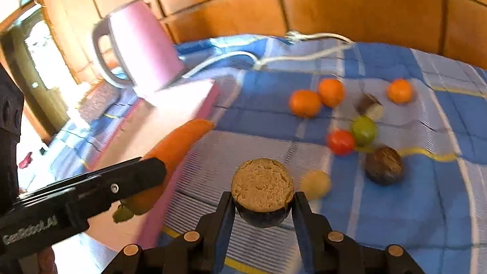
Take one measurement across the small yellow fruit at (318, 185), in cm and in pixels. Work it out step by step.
Actual size ≈ 2.7 cm
Edge pixels: (306, 173), (326, 194)
Apparent size = sqrt((326 - 306)^2 + (194 - 173)^2) = 29 px
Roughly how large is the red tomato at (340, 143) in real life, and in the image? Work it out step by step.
Actual size ≈ 2.7 cm
Edge pixels: (340, 129), (340, 155)
Apparent size = 155 - 129 = 26 px
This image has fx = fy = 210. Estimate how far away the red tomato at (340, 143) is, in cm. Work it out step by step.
Depth = focal length * actual size / apparent size = 210 * 2.7 / 26 = 21.8 cm
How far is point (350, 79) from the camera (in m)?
0.306
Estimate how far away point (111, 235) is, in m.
0.188
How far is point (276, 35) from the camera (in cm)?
47.0
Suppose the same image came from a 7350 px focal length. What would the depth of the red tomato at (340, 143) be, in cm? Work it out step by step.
Depth = focal length * actual size / apparent size = 7350 * 2.7 / 26 = 763.3 cm
